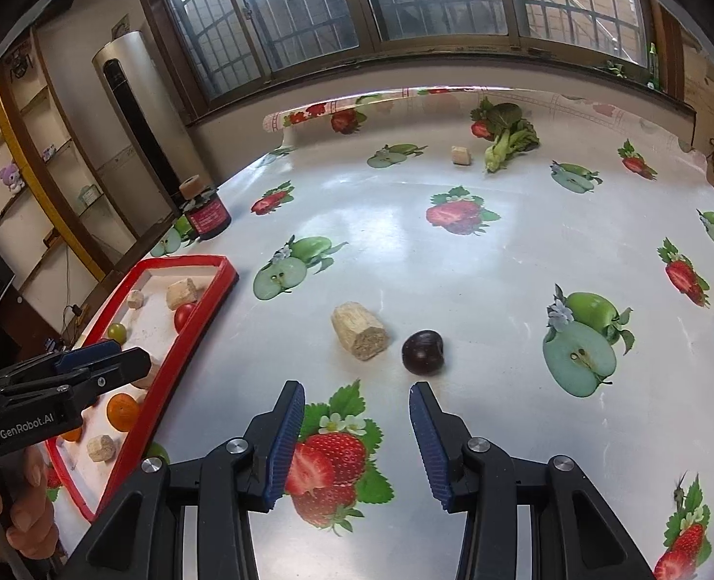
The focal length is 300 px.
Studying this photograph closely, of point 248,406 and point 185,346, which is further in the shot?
point 185,346

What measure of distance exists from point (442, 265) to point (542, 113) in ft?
1.21

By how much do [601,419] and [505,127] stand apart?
41.0 centimetres

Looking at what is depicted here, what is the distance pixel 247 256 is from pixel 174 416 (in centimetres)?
19.5

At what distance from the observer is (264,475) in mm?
66

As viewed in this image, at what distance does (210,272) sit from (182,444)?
195 millimetres

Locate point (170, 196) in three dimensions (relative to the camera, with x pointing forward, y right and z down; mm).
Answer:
(1647, -1233, -646)

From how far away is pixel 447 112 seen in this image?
433 mm

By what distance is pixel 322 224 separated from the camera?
0.33 metres

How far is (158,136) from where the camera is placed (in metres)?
1.37

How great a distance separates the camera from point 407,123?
0.47 metres

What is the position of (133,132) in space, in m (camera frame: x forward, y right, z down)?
(1.267, -1.367, -1.010)

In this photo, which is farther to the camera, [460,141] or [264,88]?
[264,88]

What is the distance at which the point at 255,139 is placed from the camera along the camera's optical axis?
1600 mm

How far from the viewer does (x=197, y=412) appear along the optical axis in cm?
20.1

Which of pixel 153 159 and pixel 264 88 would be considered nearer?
pixel 264 88

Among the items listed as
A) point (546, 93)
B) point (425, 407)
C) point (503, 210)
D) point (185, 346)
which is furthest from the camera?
point (546, 93)

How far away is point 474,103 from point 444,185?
0.734ft

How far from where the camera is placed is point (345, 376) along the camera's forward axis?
0.643ft

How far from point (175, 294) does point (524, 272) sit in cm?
33.2

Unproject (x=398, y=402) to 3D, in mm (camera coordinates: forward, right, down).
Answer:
(174, 26, 69)

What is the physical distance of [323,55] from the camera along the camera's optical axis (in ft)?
3.78

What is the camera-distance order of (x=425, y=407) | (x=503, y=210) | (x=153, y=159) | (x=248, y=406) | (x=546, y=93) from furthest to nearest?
(x=153, y=159) → (x=546, y=93) → (x=503, y=210) → (x=248, y=406) → (x=425, y=407)
